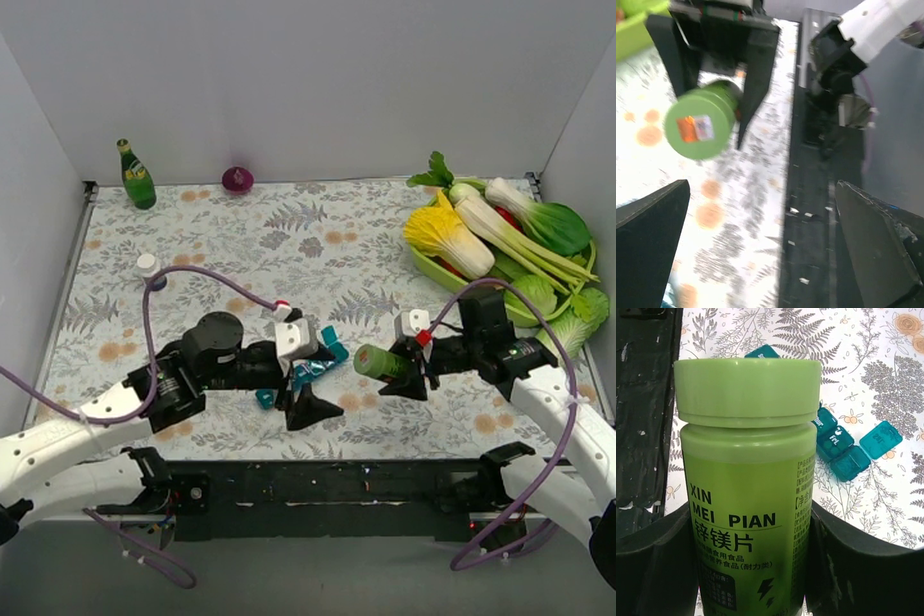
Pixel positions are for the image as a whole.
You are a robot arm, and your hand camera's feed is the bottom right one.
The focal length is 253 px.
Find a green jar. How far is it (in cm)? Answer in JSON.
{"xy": [748, 468], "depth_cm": 7.3}
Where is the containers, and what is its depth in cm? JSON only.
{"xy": [844, 446], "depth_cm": 28.2}
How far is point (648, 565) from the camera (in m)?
0.064
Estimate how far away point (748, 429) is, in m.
0.071
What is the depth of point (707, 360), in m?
0.066
